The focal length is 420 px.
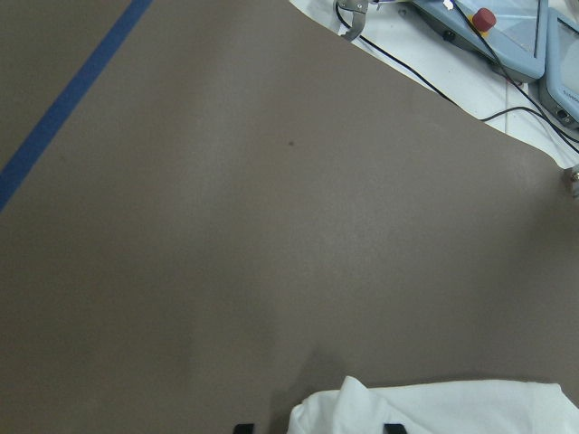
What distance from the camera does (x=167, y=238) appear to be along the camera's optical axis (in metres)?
0.214

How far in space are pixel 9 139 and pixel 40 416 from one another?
12.7cm

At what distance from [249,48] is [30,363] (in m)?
0.223

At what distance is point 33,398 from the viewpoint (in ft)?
0.548

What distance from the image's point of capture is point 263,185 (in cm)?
24.8

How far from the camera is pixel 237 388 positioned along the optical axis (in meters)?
0.199

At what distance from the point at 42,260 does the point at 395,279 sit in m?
0.191

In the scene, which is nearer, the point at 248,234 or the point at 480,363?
the point at 248,234

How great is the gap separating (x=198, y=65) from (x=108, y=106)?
64mm

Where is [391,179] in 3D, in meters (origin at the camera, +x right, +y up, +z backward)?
(0.070, 0.028, -0.291)

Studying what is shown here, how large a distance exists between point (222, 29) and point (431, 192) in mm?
183

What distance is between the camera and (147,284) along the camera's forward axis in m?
0.201

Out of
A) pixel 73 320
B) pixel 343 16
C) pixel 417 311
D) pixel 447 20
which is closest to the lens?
pixel 73 320

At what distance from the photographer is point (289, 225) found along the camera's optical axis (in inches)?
9.64

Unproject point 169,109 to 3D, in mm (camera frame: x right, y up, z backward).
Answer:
(-69, 63, -243)

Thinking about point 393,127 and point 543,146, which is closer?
point 393,127

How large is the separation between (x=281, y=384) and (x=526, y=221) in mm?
240

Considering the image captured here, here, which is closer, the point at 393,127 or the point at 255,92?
the point at 255,92

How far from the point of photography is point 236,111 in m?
0.261

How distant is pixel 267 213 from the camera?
0.794 feet

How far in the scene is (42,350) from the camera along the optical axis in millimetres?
174

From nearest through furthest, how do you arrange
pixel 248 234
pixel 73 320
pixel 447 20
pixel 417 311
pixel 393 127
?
pixel 73 320 < pixel 248 234 < pixel 417 311 < pixel 393 127 < pixel 447 20

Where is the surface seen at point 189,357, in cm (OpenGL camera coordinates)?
(-4.7, -6.4, -19.6)
